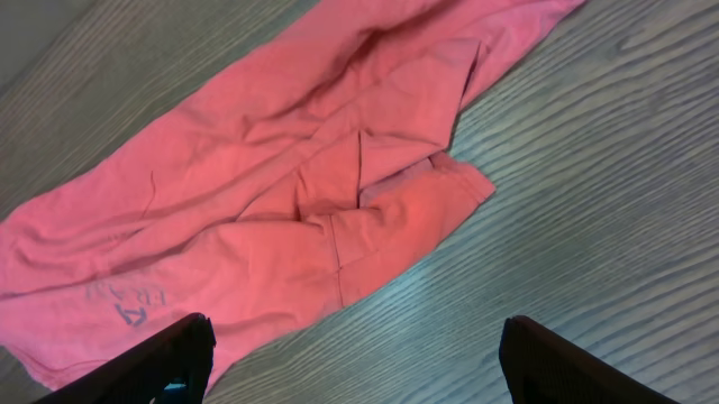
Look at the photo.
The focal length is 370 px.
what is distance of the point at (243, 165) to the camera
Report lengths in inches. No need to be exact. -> around 14 in
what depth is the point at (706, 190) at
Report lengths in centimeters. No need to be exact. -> around 27 cm
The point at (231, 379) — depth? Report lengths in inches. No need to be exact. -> around 14 in
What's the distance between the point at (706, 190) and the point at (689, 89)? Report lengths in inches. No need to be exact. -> around 3 in
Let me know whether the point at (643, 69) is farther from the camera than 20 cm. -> yes
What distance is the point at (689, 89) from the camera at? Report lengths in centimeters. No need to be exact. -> around 27 cm
